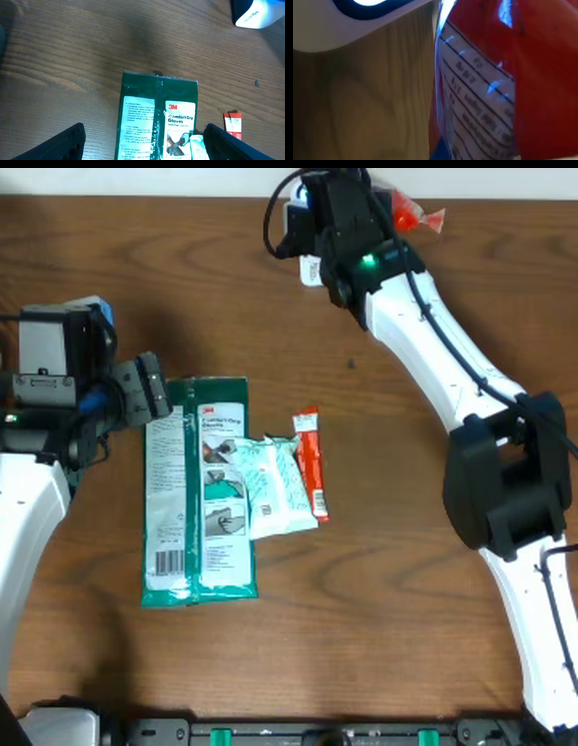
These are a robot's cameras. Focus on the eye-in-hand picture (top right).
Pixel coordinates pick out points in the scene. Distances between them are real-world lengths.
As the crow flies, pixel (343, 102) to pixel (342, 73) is 2.6 cm.
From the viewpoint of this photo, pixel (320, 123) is 22.6 cm away.
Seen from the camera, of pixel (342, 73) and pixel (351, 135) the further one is pixel (351, 135).
